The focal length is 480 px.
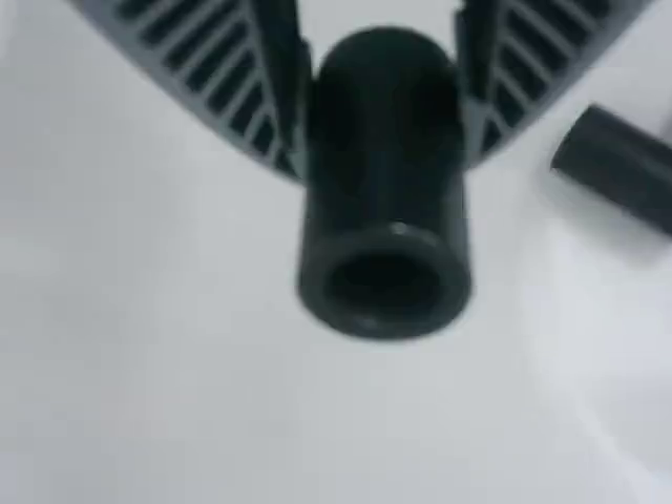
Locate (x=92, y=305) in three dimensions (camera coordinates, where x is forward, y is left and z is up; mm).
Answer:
(245, 121, -31)

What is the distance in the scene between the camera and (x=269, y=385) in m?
0.246

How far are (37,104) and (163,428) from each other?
0.594ft

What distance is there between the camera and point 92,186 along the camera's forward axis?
0.819 ft

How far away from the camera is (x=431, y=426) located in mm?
248

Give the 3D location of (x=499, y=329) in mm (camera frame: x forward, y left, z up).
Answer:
(255, -90, -45)

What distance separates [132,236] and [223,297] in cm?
5.6

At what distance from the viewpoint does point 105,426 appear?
0.787 ft

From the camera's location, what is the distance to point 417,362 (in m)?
0.252

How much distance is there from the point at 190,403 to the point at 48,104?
17.3cm

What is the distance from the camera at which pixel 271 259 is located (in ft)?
0.828

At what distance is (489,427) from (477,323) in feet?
0.177

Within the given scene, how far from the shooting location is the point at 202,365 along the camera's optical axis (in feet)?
0.806

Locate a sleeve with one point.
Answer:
(383, 240)

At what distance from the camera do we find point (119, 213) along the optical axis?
24.9 centimetres
